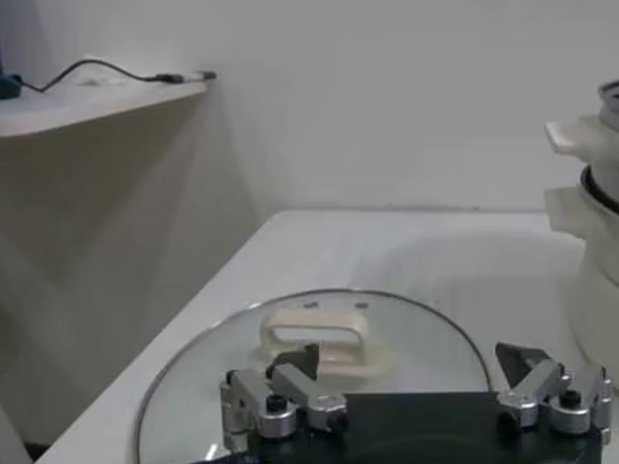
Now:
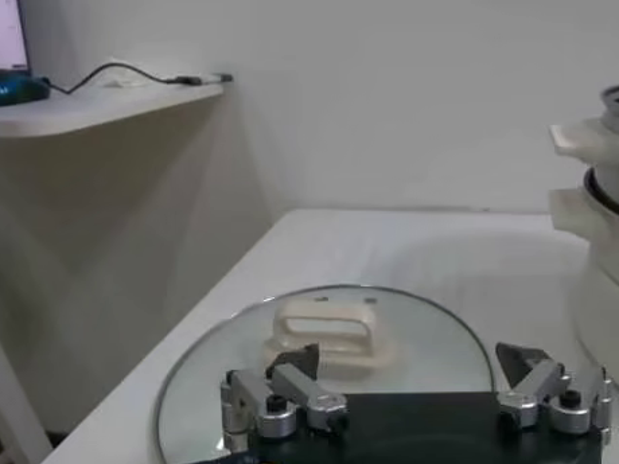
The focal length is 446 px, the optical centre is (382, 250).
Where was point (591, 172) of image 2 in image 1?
[588, 171]
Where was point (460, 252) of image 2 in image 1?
[452, 253]
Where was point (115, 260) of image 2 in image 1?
[95, 265]
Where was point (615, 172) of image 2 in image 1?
[615, 171]
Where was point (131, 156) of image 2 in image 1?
[110, 158]
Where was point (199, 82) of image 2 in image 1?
[181, 80]
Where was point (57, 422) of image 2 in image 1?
[36, 434]
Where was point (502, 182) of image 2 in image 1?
[493, 181]
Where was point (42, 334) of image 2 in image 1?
[19, 342]
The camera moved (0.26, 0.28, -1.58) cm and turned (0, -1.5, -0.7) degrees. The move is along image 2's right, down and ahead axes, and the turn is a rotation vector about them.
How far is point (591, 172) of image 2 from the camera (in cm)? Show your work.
In image 1: (588, 171)
Lens distortion: small
Without the rotation = (588, 171) rotated by (0, 1.5, 0.7) degrees = (603, 173)
Disparity in x = 603 − 591 = 12 px
Pixels from centre = 603 − 382 = 221 px
Depth = (focal length × move right − pixels from centre × move ahead) / disparity = (446 × 0.26 − 221 × (-1.58)) / 12 = (115.96 − (-349.18)) / 12 = 465.14 / 12 = 38.8 cm
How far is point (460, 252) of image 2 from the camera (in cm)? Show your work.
In image 1: (452, 253)
Lens distortion: small
Without the rotation = (452, 253) rotated by (0, 1.5, 0.7) degrees = (464, 254)
Disparity in x = 464 − 460 = 4 px, too small to triangulate
Depth ≈ 60.6 cm
